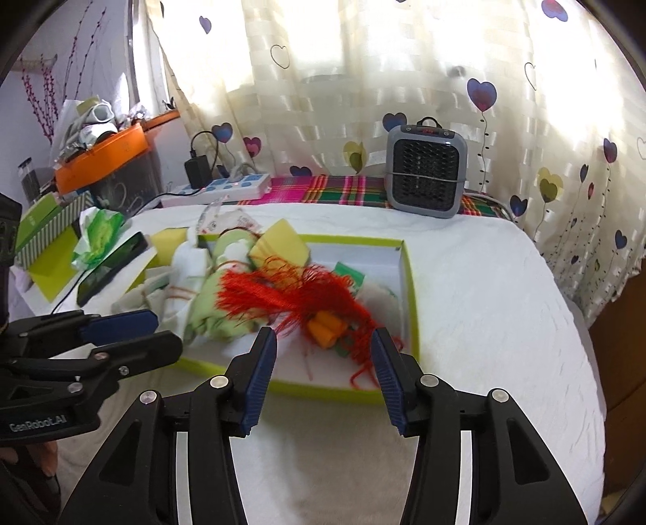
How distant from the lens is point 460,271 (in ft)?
0.786

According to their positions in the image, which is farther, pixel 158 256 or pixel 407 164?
pixel 407 164

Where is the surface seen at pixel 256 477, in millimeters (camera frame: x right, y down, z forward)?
(-43, 135, 116)

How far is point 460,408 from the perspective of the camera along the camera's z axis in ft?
0.210

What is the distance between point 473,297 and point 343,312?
0.456 ft

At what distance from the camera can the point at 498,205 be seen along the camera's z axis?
38.7cm

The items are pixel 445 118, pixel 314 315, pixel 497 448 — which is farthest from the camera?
pixel 445 118

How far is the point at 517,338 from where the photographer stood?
17.1 centimetres

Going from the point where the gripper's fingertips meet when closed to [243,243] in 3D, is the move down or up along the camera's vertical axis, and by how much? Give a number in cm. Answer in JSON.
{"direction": "up", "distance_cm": 6.2}

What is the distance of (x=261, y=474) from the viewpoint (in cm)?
11.8

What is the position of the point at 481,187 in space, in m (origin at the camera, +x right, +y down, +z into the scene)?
(0.341, -0.177, 0.428)

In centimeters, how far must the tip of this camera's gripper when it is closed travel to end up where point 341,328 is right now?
4.8

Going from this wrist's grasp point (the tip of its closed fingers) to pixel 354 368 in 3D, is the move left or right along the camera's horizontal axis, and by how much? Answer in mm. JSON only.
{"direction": "right", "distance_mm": 23}

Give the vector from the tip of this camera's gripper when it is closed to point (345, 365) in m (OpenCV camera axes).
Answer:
(0.017, 0.033, 0.045)

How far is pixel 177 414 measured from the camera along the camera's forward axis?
62 mm

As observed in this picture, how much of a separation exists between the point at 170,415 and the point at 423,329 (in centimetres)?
19.1

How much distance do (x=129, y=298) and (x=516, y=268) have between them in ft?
1.366

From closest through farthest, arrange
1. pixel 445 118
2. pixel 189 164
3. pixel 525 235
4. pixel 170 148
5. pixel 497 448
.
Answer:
pixel 497 448 < pixel 525 235 < pixel 445 118 < pixel 189 164 < pixel 170 148

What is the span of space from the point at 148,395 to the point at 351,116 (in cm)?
48.2

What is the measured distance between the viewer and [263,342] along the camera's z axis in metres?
0.103

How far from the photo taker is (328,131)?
42.3 centimetres

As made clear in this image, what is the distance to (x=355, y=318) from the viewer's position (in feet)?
0.574

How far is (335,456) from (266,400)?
0.210ft

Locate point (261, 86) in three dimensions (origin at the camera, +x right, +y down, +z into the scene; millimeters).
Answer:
(-108, -336, 351)

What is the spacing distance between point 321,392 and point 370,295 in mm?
84

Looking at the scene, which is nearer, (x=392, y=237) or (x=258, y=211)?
(x=392, y=237)

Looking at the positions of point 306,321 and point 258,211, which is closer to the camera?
point 306,321
